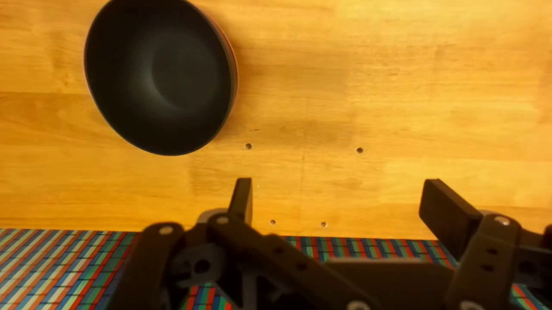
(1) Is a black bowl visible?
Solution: Yes.
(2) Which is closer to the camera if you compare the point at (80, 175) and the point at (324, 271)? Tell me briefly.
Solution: The point at (324, 271), I think.
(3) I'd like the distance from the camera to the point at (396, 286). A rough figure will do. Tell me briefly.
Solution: Close to 9 cm.
